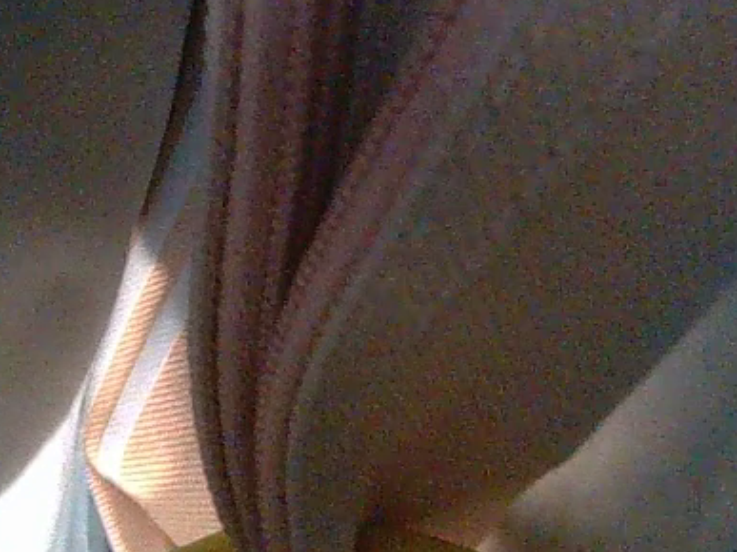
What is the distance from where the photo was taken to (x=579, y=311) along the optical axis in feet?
0.28

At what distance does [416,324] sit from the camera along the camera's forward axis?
2.99 inches

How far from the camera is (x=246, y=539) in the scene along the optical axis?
0.265 feet

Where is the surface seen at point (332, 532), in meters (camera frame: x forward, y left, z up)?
(0.079, 0.004, -0.027)

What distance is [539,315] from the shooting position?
0.08 metres

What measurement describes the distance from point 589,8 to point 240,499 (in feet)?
0.19

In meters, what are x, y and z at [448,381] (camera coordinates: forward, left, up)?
(0.083, -0.009, -0.012)

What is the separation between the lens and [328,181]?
74 mm

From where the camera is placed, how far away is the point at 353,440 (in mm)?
78

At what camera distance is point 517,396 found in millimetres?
91

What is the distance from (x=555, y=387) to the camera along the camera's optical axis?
93 mm

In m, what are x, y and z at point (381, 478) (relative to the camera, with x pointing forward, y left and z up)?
(0.084, -0.001, -0.023)

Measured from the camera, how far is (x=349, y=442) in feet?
0.26
